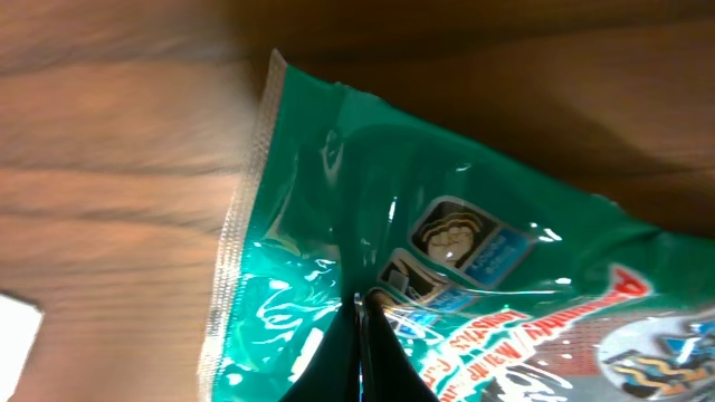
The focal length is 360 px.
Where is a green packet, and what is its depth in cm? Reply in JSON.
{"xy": [547, 296], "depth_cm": 9.1}
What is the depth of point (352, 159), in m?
0.075
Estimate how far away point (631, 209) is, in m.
0.080
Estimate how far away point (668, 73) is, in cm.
6.2
